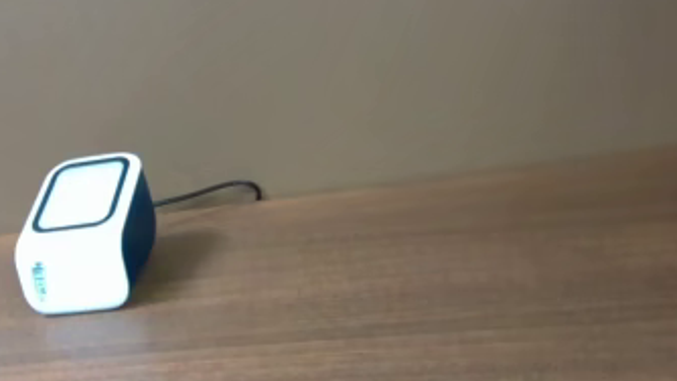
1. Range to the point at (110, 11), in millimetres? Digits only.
575
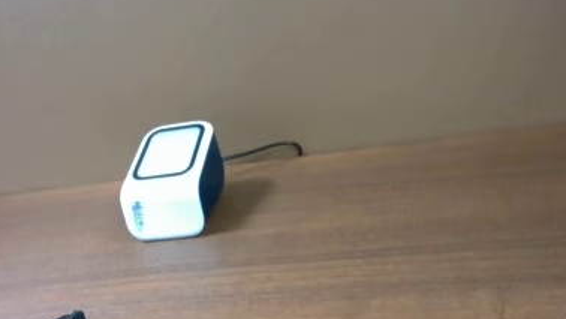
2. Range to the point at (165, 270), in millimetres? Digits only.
481
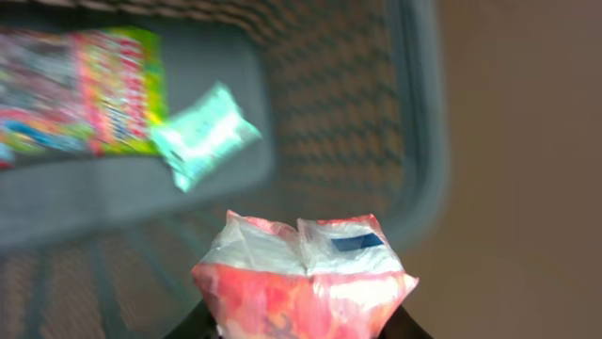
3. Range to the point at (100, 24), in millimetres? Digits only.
314
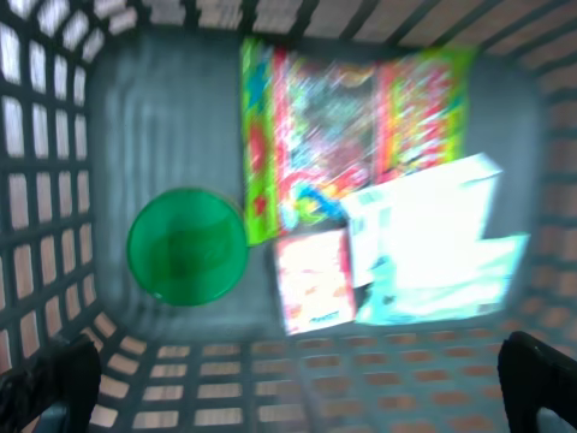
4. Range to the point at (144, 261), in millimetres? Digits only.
216
